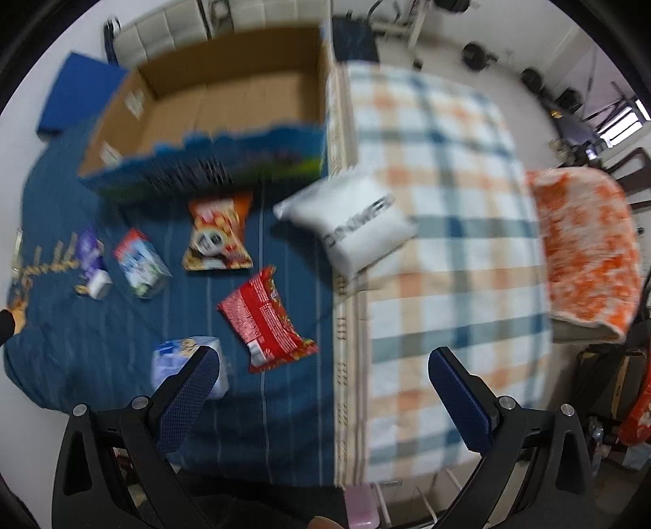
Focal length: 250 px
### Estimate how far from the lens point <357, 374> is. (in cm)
Somewhere near 26 centimeters.

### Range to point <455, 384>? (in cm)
Close to 8 centimeters.

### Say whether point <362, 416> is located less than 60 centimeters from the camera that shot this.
Yep.

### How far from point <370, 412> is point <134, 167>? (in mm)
Estimated: 384 millimeters.

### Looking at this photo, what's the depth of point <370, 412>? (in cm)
Looks like 25 centimeters.

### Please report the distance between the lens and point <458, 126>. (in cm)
31 centimeters from the camera.

